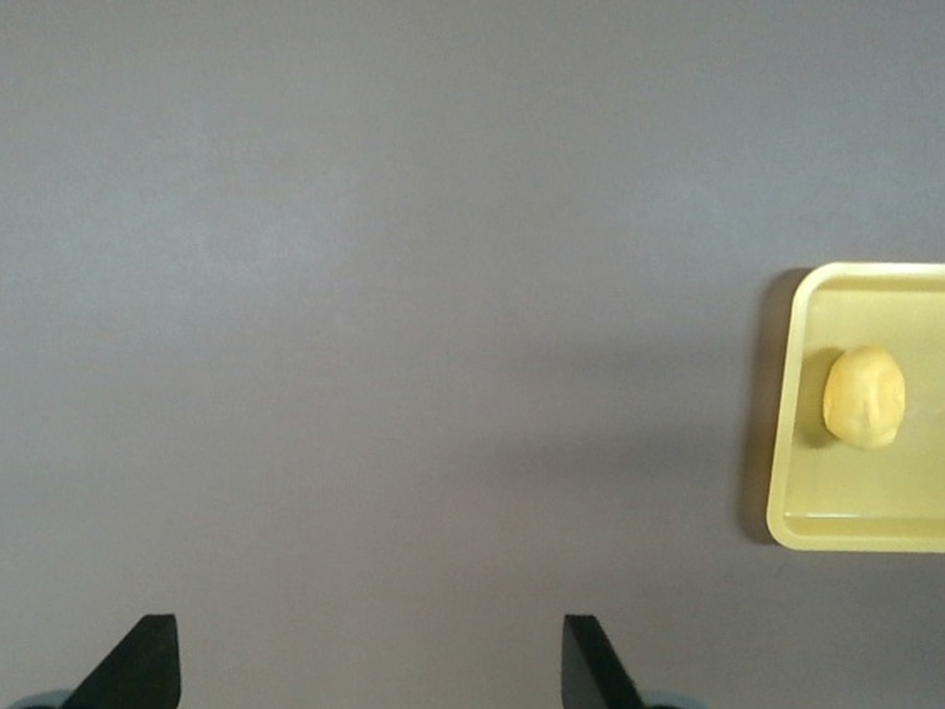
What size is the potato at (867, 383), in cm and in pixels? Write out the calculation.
Physical size: about 8.9 cm
Edges: (855, 445), (875, 346)
Size in pixels = sqrt((875 - 855)^2 + (445 - 346)^2) = 101 px
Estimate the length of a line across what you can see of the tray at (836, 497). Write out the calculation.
Physical size: about 26.5 cm
Edges: (856, 263), (856, 549)
Size in pixels = 549 - 263 = 286 px
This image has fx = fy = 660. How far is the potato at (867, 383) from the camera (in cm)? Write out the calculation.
Depth = focal length * physical size / size in pixels = 660 * 8.9 / 101 = 58.2 cm
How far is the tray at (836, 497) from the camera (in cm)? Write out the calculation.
Depth = focal length * physical size / size in pixels = 660 * 26.5 / 286 = 61.2 cm
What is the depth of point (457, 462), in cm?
62.0
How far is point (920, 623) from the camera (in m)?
0.635
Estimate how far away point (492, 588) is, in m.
0.641
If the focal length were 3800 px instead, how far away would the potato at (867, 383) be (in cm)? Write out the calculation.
Depth = focal length * physical size / size in pixels = 3800 * 8.9 / 101 = 334.9 cm
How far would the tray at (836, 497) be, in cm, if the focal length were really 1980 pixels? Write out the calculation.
Depth = focal length * physical size / size in pixels = 1980 * 26.5 / 286 = 183.5 cm
